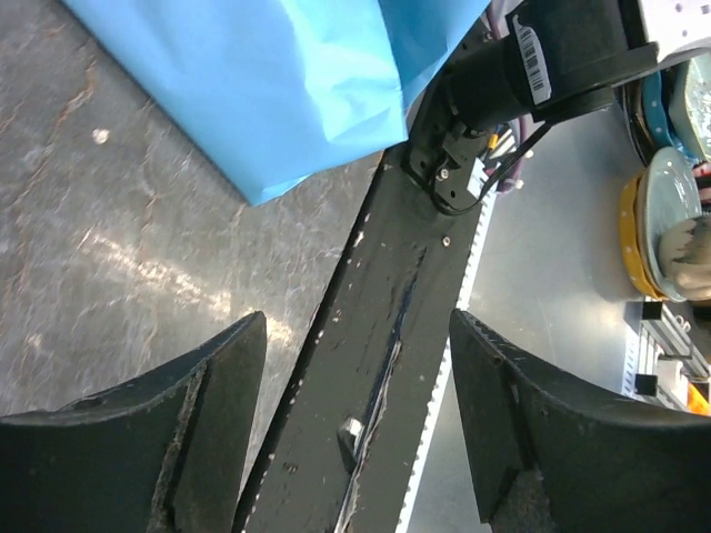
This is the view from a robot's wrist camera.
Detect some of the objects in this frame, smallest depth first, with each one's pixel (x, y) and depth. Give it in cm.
1. light blue cloth: [277, 93]; 20.0 cm
2. yellow bowl: [633, 260]; 59.2 cm
3. light blue plate: [670, 190]; 61.9 cm

